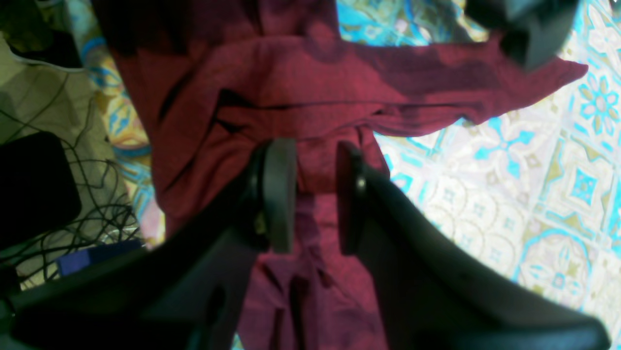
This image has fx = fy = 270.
Input: Estimate depth: the point at x=262, y=290. Round it.
Output: About 17 centimeters
Input: Tell which is farther away: the point at x=39, y=113 or the t-shirt at x=301, y=78.
Output: The point at x=39, y=113
Input: Looking at this photo, is the point at x=141, y=98 farther from the camera than the point at x=497, y=121?
Output: No
Input: How far away from the viewer does the point at x=500, y=242 sit? Round it.
Output: About 21 centimeters
Input: For this image, determine the depth of the point at x=530, y=118. Round it.
Output: About 23 centimeters
